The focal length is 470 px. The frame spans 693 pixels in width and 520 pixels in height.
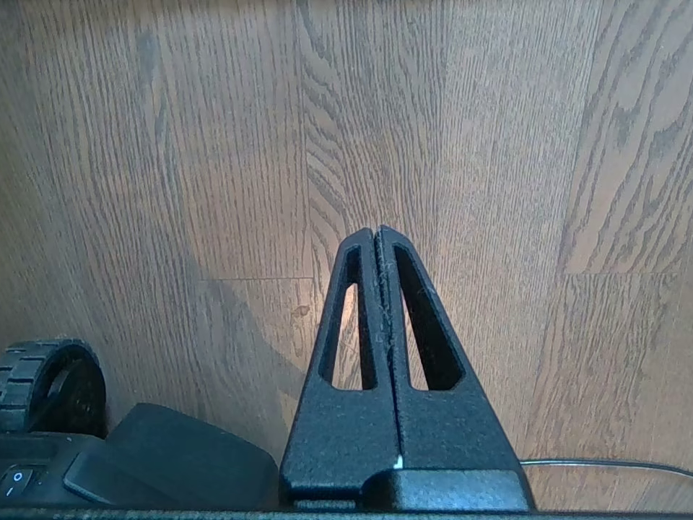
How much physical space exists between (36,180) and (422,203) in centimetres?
38.0

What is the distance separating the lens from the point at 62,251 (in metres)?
0.480

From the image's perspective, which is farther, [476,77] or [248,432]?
[248,432]

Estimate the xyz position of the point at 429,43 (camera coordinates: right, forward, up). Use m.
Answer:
(0.070, 0.395, 0.183)

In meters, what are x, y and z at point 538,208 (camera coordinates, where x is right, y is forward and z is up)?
(0.183, 0.448, 0.049)

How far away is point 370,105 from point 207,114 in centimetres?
14.9

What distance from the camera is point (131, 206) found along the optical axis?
1.507 feet

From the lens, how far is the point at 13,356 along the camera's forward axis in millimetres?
443

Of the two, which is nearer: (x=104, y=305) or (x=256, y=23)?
(x=256, y=23)

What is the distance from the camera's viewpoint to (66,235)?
47.3cm

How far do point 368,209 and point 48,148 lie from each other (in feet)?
1.026

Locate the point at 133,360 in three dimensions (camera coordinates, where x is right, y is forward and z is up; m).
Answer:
(-0.248, 0.532, -0.116)

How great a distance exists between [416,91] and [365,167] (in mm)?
80

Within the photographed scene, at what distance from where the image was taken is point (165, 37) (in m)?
0.398

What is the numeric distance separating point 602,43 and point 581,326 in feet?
0.900

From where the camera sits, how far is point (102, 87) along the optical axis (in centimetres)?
41.5

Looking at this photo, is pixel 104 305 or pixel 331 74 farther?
pixel 104 305

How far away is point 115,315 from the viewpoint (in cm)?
50.9

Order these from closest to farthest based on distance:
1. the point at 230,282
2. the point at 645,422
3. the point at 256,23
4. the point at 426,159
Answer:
the point at 256,23 < the point at 426,159 < the point at 230,282 < the point at 645,422

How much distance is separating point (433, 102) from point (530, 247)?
0.567 ft

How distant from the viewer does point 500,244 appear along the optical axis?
1.519 ft

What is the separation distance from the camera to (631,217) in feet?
1.480

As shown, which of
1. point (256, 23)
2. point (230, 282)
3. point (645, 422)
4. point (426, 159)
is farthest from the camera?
point (645, 422)
